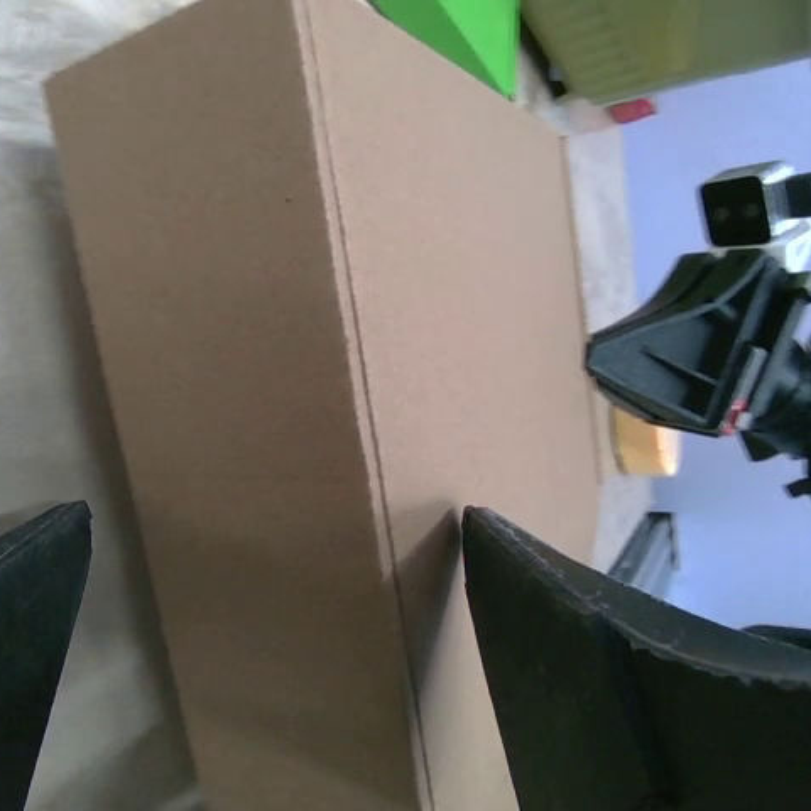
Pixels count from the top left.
What's the approach-axis offset to the small green box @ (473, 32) from the fingertips (cm)? Answer in JSON. -> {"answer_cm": 27.8}
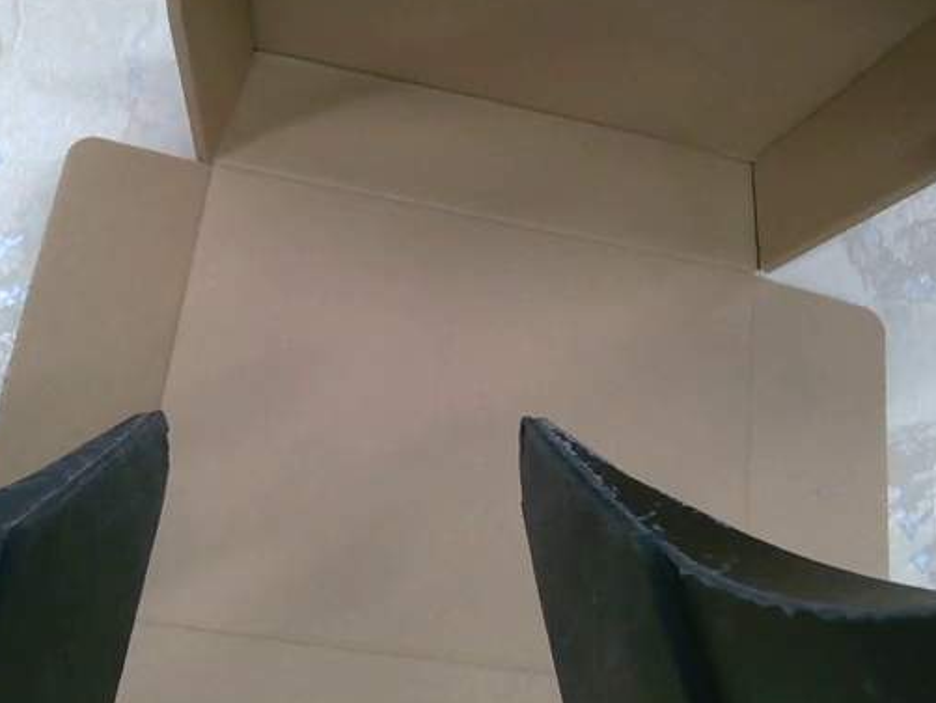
What's the approach-axis offset to the box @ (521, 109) from the fingertips (cm)? Answer in JSON. -> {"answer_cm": 21.7}
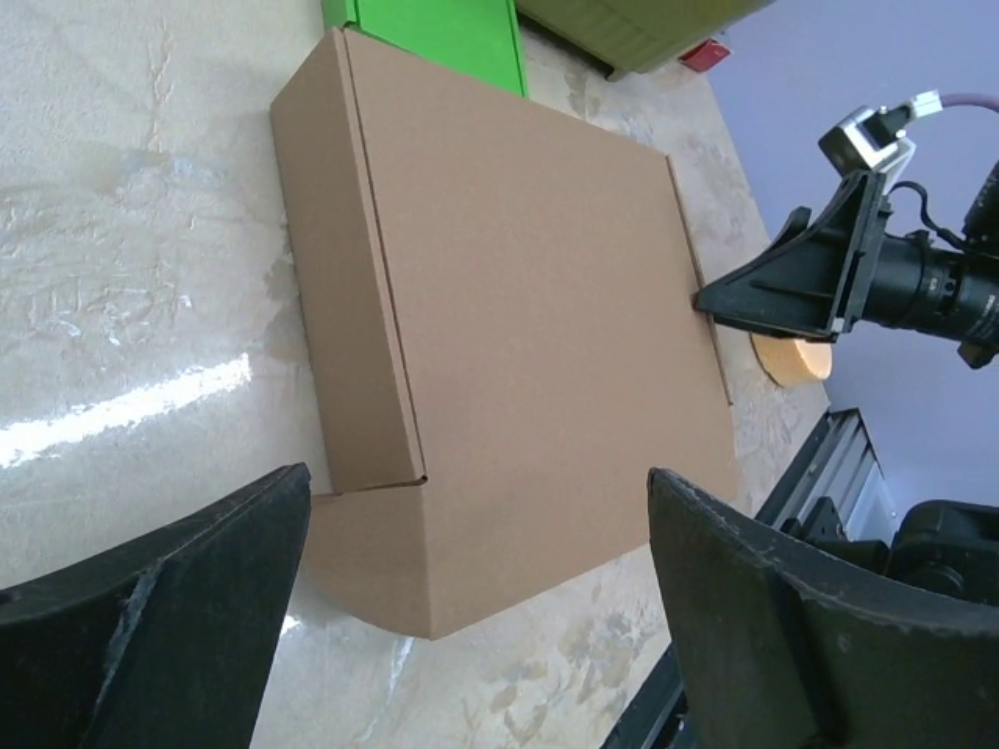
What's the approach-axis offset to the small green box @ (465, 35) from the fingertips (cm)? Answer in JSON. -> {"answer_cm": 30.7}
